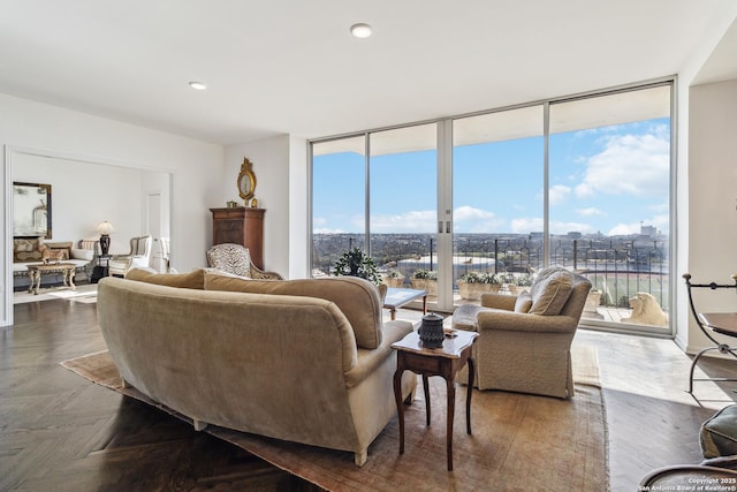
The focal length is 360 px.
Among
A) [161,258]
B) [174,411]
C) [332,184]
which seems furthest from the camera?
[161,258]

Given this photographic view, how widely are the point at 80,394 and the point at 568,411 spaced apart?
3.19 metres

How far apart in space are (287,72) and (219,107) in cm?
143

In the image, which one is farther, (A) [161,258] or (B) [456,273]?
(A) [161,258]

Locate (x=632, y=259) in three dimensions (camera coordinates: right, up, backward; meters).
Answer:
(2.87, -0.15, -3.89)

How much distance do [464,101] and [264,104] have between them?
2.35m

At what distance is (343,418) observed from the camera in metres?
1.53

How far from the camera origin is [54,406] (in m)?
2.27

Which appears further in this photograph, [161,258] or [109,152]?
[161,258]

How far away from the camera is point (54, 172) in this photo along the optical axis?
24.8 ft

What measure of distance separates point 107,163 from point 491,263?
5333 millimetres

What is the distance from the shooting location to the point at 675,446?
5.99ft

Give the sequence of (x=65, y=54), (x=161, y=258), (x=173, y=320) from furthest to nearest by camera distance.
(x=161, y=258), (x=65, y=54), (x=173, y=320)

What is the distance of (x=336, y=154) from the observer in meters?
5.77

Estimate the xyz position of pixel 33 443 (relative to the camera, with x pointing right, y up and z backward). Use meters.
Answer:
(-1.75, -1.03, -1.87)

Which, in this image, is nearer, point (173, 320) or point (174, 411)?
point (173, 320)

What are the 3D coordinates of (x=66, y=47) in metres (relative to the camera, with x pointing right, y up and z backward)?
(-2.48, 1.63, -2.94)

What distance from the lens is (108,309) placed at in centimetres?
211

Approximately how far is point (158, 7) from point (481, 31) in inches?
90.3

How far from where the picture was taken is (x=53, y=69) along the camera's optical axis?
335cm

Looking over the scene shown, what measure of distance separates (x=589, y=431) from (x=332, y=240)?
14.5 ft

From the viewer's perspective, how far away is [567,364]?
2.32m

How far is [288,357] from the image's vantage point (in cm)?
151
